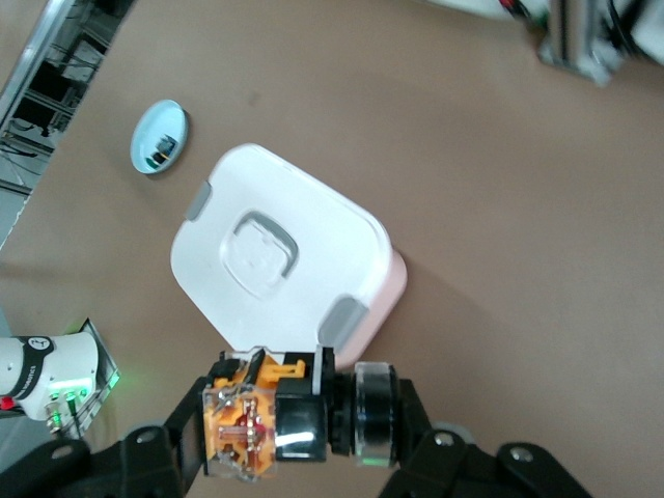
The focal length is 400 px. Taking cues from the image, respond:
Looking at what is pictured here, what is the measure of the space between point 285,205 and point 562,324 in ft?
1.21

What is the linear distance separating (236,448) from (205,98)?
924mm

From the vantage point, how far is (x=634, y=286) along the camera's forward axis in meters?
0.45

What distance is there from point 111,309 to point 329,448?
622 millimetres

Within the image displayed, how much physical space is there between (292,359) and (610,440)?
44.8 centimetres

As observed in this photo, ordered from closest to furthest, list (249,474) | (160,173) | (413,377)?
(249,474) → (413,377) → (160,173)

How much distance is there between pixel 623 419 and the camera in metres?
0.42

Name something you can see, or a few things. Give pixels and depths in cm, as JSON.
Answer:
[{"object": "orange switch", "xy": [259, 424], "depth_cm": 13.1}]

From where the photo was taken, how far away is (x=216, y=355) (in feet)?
2.39

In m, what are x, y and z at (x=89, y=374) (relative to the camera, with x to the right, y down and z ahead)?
(-0.534, 0.269, 0.867)

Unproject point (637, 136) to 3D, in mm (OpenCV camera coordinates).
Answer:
(362, -137, 476)

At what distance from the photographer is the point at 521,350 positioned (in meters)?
0.49

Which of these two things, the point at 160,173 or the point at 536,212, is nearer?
the point at 536,212

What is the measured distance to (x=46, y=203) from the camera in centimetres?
119.2

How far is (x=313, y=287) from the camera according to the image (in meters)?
0.47

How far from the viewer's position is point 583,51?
490 mm

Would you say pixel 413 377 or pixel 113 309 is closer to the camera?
pixel 413 377

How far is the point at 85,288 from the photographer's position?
0.99 meters
